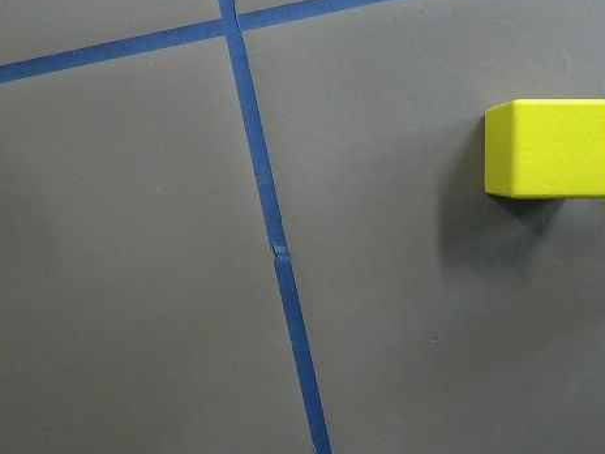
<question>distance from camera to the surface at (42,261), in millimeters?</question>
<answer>353 mm</answer>
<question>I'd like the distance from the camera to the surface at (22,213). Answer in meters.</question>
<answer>0.35 m</answer>
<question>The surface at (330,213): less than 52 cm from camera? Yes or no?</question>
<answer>yes</answer>
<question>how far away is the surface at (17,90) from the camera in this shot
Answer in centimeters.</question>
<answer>35 cm</answer>
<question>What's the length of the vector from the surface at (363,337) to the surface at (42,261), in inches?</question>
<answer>8 in</answer>
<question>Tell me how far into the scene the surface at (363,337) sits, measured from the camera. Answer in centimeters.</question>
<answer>36 cm</answer>
